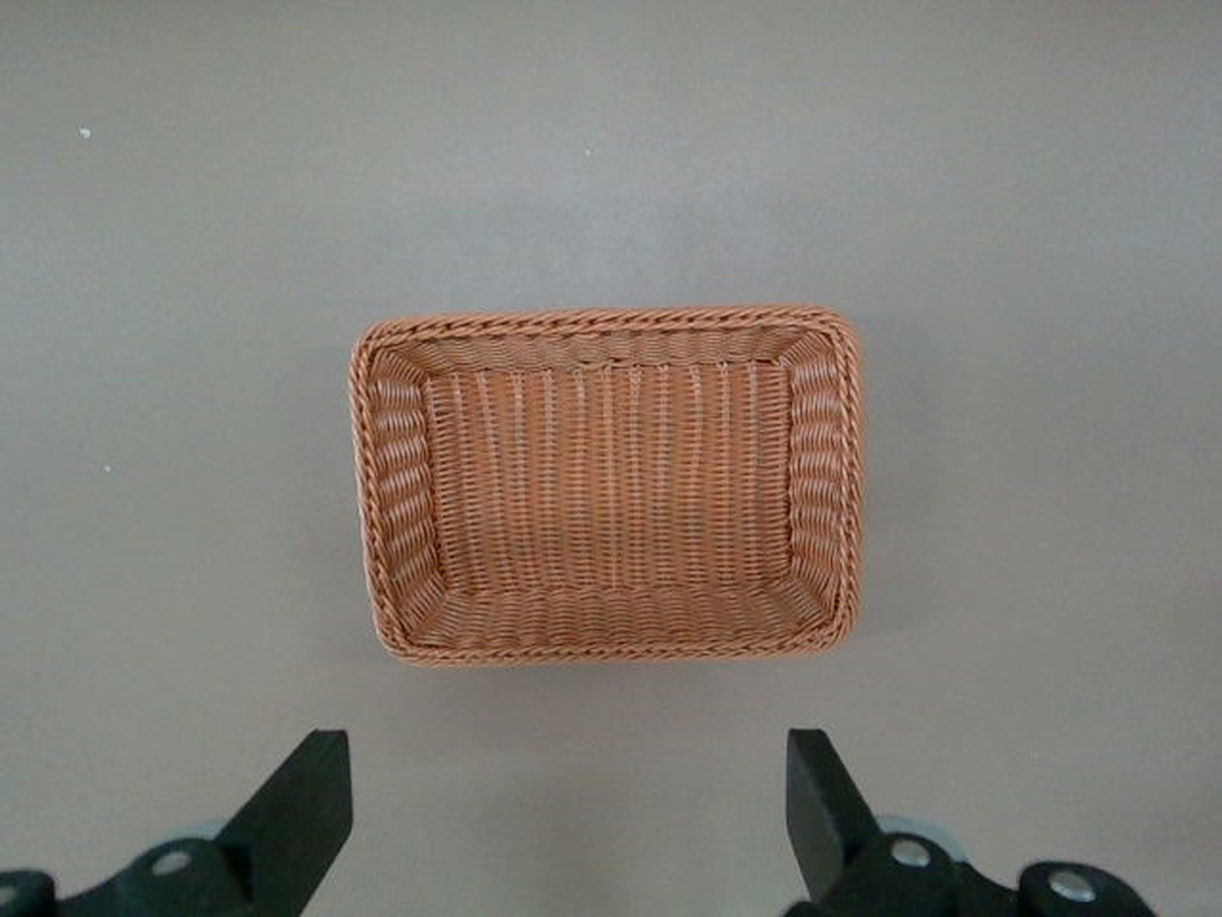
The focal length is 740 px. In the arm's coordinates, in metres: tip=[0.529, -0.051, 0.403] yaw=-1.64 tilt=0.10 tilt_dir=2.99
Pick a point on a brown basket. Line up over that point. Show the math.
Brown basket: at (596, 486)
Going straight down, the gripper lands at: (607, 452)
Error right in the picture: about -0.009 m
Error up in the picture: about -0.026 m
Picture right, in the arm's axes = (cos(yaw), sin(yaw)) = (cos(-1.64), sin(-1.64)) = (-0.069, -0.998)
Picture up, in the arm's axes = (-sin(yaw), cos(yaw)) = (0.998, -0.069)
Move = error right * picture right + error up * picture up = -0.009 * (-0.069, -0.998) + (-0.026) * (0.998, -0.069) = (-0.025, 0.011) m
Target = tip + move = (0.529, -0.051) + (-0.025, 0.011) = (0.504, -0.040) m
Distance to move = sqrt((-0.025)^2 + 0.011^2) = 0.027 m
Lined up to begin with (within 0.02 m)? 0.027 >= 0.02, so no
